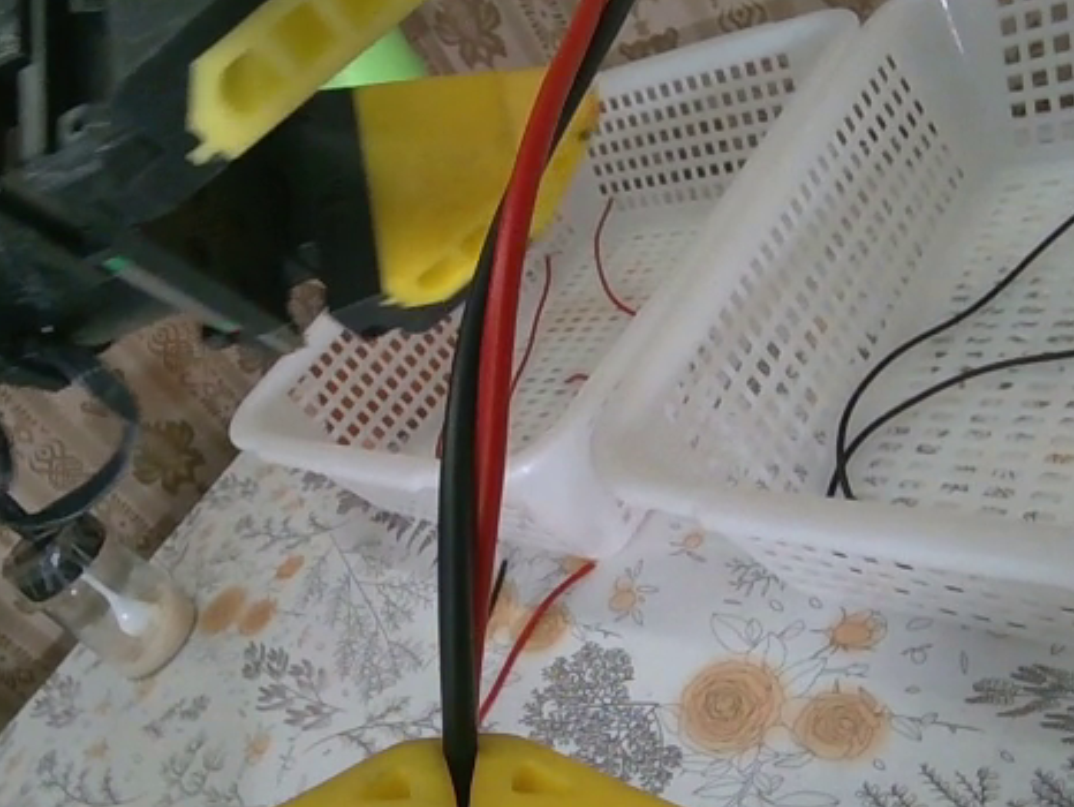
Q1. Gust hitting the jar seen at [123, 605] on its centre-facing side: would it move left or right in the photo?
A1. Left.

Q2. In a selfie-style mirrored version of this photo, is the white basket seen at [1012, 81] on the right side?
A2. No.

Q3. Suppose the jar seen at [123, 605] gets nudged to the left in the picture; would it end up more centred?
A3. No.

